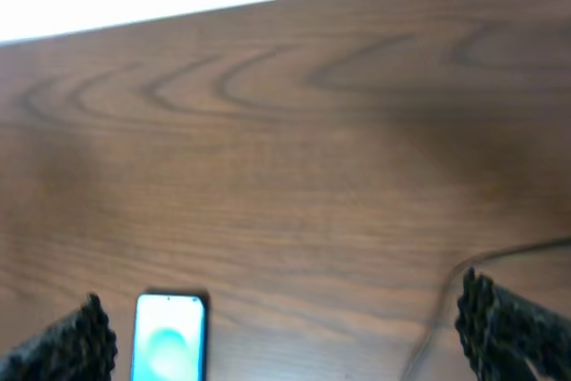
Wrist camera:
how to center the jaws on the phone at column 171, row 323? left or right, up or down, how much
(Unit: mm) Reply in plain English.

97 millimeters left and 178 millimeters down should do it.

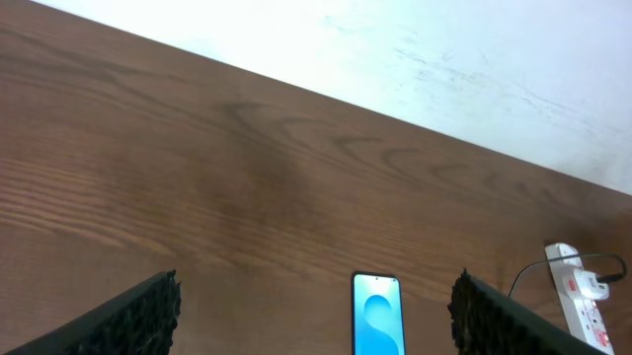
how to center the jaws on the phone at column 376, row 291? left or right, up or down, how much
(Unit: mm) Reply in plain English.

83 millimeters right and 274 millimeters down should do it.

